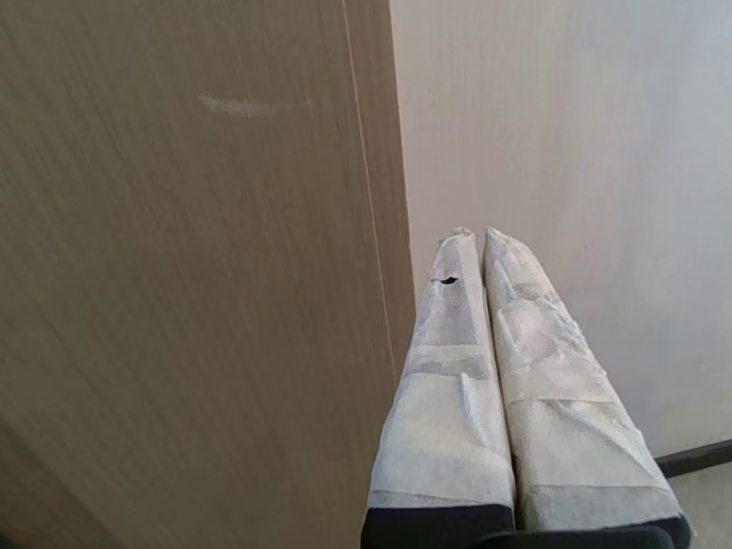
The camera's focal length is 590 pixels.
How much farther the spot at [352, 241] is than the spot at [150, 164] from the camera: 39 mm.
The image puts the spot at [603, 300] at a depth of 545 mm.
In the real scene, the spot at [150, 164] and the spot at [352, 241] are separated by 86 mm, point to point.
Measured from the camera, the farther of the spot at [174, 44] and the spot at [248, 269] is the spot at [248, 269].
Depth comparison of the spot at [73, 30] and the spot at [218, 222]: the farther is the spot at [218, 222].
